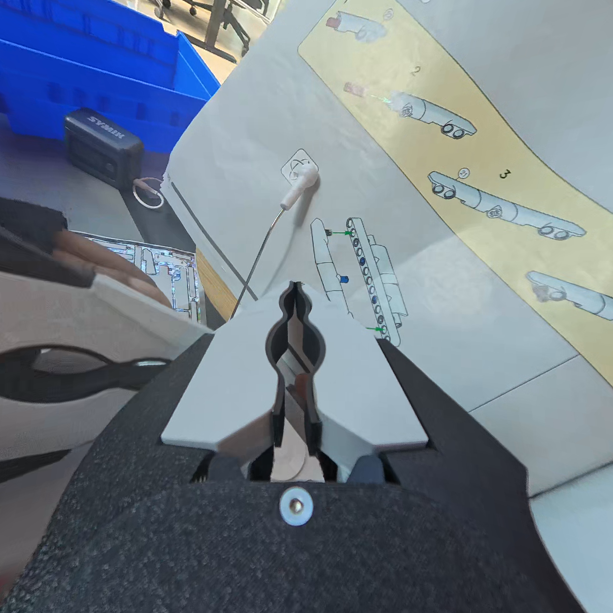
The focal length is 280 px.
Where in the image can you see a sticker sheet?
(170, 271)

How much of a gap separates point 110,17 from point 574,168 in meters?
0.65

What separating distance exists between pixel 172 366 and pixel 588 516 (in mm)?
159

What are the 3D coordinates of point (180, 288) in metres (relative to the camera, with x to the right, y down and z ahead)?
(-0.154, -0.021, 0.338)

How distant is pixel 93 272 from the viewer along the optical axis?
84mm

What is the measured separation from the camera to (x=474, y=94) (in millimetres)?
118

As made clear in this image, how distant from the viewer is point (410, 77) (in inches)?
4.90

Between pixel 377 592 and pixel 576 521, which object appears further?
pixel 576 521

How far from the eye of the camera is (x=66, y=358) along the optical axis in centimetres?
10.7

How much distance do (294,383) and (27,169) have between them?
408 millimetres

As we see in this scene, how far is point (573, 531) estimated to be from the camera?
0.353 feet

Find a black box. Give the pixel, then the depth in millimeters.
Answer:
(103,152), 330 millimeters

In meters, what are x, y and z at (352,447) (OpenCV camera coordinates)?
(0.011, 0.034, 0.068)

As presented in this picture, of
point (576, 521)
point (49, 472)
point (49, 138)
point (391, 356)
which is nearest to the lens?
point (391, 356)

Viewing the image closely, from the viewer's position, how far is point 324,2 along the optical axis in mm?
136

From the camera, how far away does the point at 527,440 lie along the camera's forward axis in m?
0.11

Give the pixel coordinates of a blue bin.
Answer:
(83, 65)

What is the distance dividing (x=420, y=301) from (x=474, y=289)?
0.02 m

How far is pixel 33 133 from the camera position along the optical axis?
338mm

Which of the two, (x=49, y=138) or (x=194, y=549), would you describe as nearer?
(x=194, y=549)
